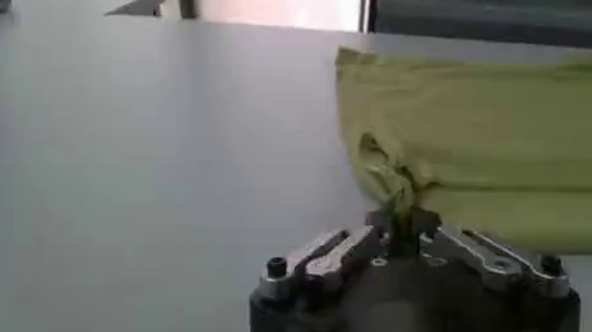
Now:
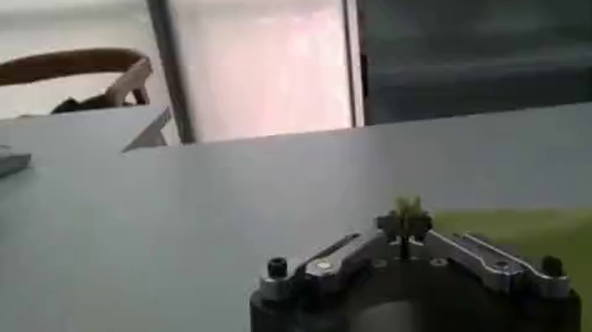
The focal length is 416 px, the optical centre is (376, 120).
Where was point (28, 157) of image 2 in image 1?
[7, 2]
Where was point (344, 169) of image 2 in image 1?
[324, 61]
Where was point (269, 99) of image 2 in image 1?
[277, 17]
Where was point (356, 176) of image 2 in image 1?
[335, 68]
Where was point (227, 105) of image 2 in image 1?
[235, 17]
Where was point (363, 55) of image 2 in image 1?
out of view
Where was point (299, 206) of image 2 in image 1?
[268, 82]
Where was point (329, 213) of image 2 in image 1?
[296, 92]
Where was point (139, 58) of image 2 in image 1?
out of view
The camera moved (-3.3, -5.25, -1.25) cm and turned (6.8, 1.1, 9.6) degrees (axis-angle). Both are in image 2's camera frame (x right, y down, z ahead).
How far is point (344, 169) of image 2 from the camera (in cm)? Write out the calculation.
In image 1: (324, 61)
Lens distortion: small
With the camera's turn undone = (324, 61) rotated by (-6.8, -1.1, -9.6) degrees = (311, 121)
Disparity in y = 121 − 169 = -48 px
Pixels from centre = 121 − 120 = 1 px
Depth = (focal length × move down − pixels from centre × move ahead) / disparity = (416 × (-5.25) − 1 × (-1.25)) / (-48) = (-2184 − (-1.25)) / (-48) = -2182.75 / (-48) = 45.5 cm
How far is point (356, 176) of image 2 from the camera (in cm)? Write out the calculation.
In image 1: (335, 68)
Lens distortion: small
With the camera's turn undone = (335, 68) rotated by (-6.8, -1.1, -9.6) degrees = (323, 126)
Disparity in y = 126 − 176 = -50 px
Pixels from centre = 126 − 120 = 6 px
Depth = (focal length × move down − pixels from centre × move ahead) / disparity = (416 × (-5.25) − 6 × (-1.25)) / (-50) = (-2184 − (-7.5)) / (-50) = -2176.5 / (-50) = 43.5 cm
